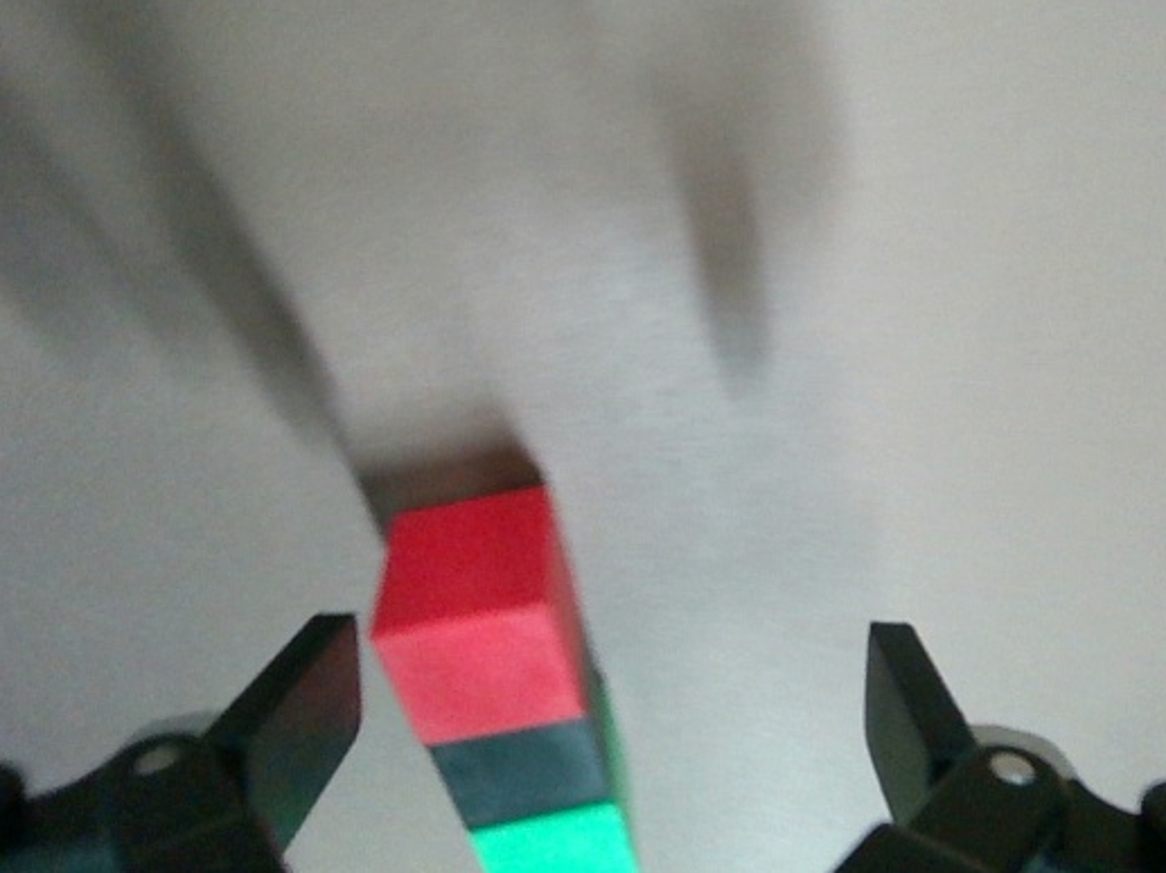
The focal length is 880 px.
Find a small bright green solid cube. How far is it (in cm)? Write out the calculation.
Pixel: (580, 842)
Edge pixels: (472, 840), (628, 840)
Size in the image = 628 - 472 = 156 px
Physical size: about 3.2 cm
Depth = focal length * physical size / size in the image = 880 * 3.2 / 156 = 18.1 cm
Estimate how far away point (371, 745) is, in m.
0.218
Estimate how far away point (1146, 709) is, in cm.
24.8
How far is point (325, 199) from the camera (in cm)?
14.7
